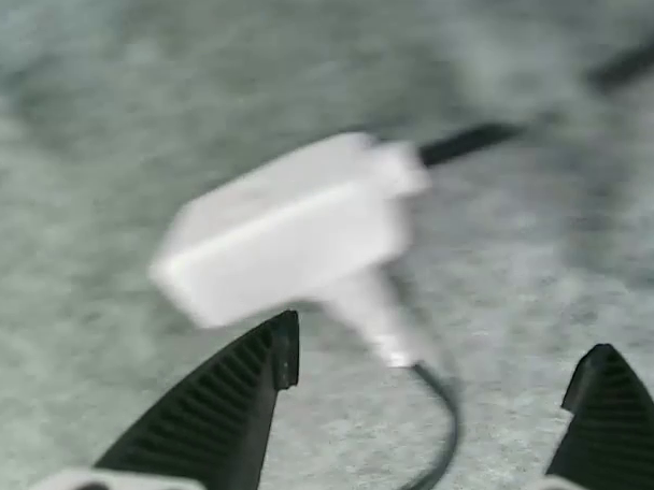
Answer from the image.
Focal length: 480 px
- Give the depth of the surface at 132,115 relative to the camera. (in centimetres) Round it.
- Approx. 13 centimetres.
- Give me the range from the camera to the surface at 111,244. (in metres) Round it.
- Approx. 0.15 metres.
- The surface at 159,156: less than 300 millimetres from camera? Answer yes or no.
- Yes.
